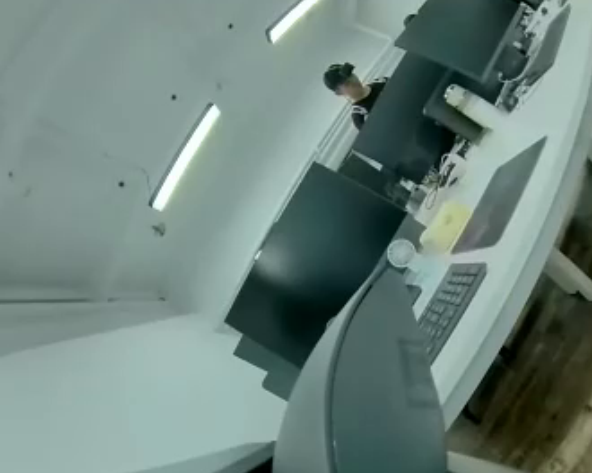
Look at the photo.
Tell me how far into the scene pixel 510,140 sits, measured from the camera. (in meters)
0.587 m

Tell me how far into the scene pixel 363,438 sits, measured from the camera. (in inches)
2.2 in

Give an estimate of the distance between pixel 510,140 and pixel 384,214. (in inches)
15.3 in

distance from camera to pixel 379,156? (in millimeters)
1211 mm

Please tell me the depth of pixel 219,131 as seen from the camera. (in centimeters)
377.2 cm

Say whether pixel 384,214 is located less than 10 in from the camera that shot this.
No

